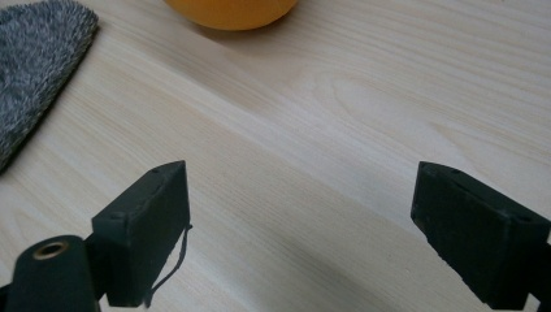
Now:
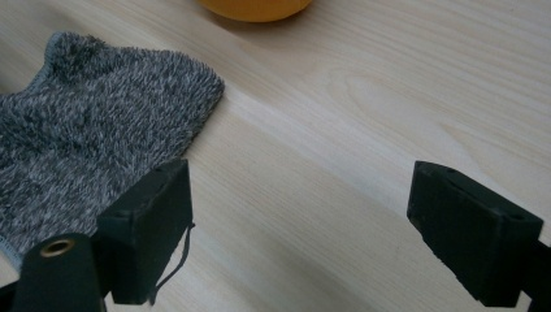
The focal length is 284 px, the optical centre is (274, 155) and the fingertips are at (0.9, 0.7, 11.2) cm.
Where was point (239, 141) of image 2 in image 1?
[226, 151]
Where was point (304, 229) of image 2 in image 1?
[292, 239]
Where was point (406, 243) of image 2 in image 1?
[398, 250]
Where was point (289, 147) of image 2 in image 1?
[275, 155]
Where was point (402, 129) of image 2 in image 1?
[391, 130]
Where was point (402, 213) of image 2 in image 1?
[394, 219]
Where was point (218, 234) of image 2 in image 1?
[207, 249]
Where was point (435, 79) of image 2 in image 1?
[425, 77]
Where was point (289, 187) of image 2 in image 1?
[276, 197]
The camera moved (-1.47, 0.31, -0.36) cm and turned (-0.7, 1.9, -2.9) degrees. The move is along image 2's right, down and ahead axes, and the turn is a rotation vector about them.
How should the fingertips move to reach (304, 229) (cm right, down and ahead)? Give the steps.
Match in image 1: (292, 239)
Lens distortion: small
With the camera's turn undone = (292, 239) rotated by (0.7, -1.9, 2.9) degrees = (278, 236)
Shift in x = 278 − 304 = -26 px
Pixels from centre = 278 − 274 = 4 px
Depth = (focal length × move right − pixels from centre × move ahead) ÷ shift = (284 × (-1.47) − 4 × (-0.36)) ÷ (-26) = (-417.48 − (-1.44)) ÷ (-26) = -416.04 ÷ (-26) = 16.0 cm
Right of the camera = (x − centre x) × depth ÷ focal length = (304 − 274) × 16.0 ÷ 284 = 1.7 cm
Down from the camera = (y − centre y) × depth ÷ focal length = (229 − 155) × 16.0 ÷ 284 = 4.2 cm
Offset = (right, down, depth) − fingertips = (1.7, 4.2, 16.0) − (0.9, 0.7, 11.2) = (0.8, 3.5, 4.8) cm
Between the fingers? no
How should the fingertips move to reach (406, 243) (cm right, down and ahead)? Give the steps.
Match in image 1: (398, 250)
Lens distortion: small
With the camera's turn undone = (398, 250) rotated by (0.7, -1.9, 2.9) degrees = (382, 251)
Shift in x = 382 − 406 = -24 px
Pixels from centre = 382 − 274 = 108 px
Depth = (focal length × move right − pixels from centre × move ahead) ÷ shift = (284 × (-1.47) − 108 × (-0.36)) ÷ (-24) = (-417.48 − (-38.88)) ÷ (-24) = -378.6 ÷ (-24) = 15.8 cm
Right of the camera = (x − centre x) × depth ÷ focal length = (406 − 274) × 15.8 ÷ 284 = 7.3 cm
Down from the camera = (y − centre y) × depth ÷ focal length = (243 − 155) × 15.8 ÷ 284 = 4.9 cm
Offset = (right, down, depth) − fingertips = (7.3, 4.9, 15.8) − (0.9, 0.7, 11.2) = (6.4, 4.2, 4.6) cm
Between the fingers? no
